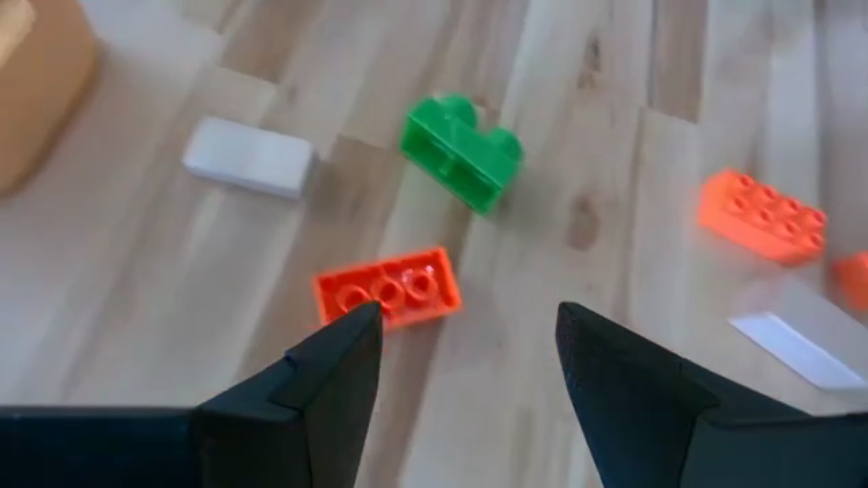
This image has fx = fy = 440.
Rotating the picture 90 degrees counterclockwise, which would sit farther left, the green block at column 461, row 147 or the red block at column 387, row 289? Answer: The green block
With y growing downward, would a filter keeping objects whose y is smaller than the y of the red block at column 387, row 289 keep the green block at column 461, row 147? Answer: Yes
